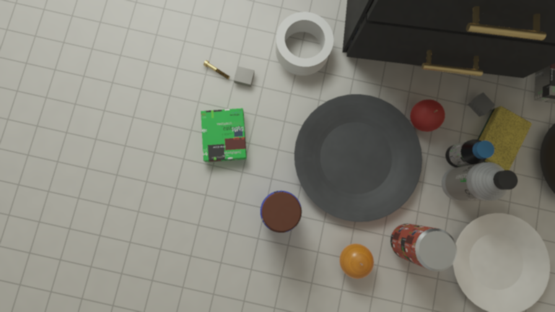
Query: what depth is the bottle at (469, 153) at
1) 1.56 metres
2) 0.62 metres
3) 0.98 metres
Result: 2)
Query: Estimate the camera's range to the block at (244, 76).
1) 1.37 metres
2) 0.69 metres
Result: 2)
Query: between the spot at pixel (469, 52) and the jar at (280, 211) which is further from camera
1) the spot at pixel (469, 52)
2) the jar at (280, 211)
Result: 1)
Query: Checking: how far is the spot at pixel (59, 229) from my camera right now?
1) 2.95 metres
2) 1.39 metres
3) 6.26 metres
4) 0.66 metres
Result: 4)
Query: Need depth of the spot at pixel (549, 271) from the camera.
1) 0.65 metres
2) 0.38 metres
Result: 1)
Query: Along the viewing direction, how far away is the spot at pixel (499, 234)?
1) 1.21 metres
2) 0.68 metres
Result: 2)
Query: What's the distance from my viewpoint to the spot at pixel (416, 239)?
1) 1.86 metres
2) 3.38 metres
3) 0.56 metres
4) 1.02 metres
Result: 3)
